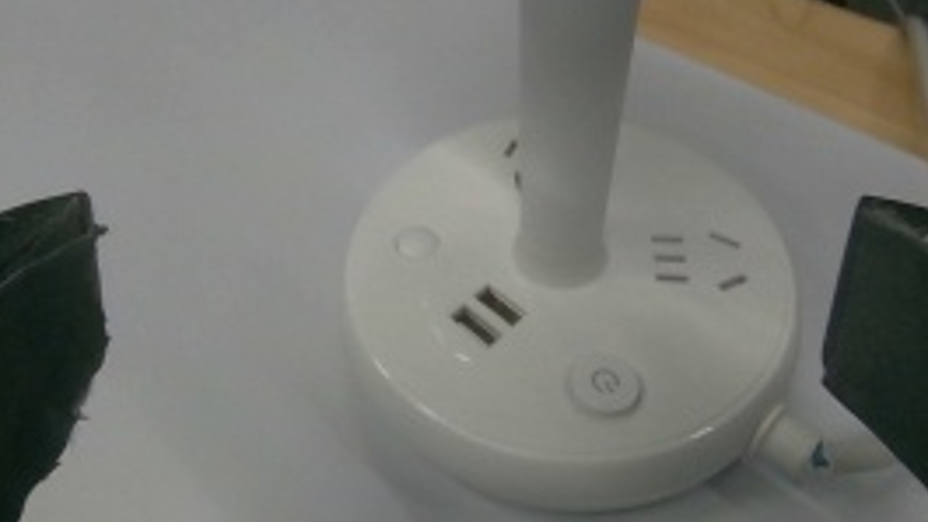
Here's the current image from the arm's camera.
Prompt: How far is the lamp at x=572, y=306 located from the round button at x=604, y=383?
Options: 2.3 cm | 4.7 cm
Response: 2.3 cm

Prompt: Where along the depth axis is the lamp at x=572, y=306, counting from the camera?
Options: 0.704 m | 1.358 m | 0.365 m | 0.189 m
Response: 0.189 m

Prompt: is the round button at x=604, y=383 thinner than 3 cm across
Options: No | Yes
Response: Yes

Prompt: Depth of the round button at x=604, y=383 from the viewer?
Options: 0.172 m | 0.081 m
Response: 0.172 m

